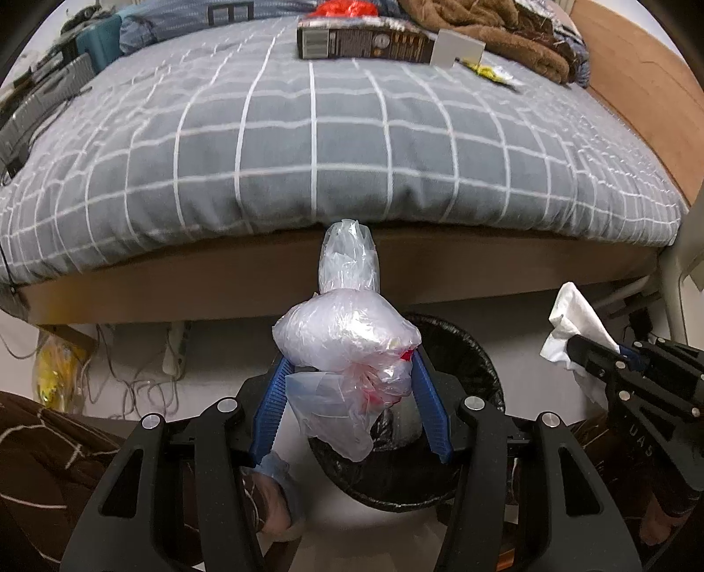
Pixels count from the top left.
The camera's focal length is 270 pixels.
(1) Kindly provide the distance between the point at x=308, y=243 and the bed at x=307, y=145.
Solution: 3.6 inches
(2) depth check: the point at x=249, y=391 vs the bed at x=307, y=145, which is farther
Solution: the bed at x=307, y=145
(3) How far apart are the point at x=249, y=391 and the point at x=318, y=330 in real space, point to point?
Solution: 1.3 inches
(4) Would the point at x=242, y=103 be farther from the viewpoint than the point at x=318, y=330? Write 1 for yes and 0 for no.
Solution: 1
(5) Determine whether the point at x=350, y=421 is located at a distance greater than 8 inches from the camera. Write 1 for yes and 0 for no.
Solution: 0
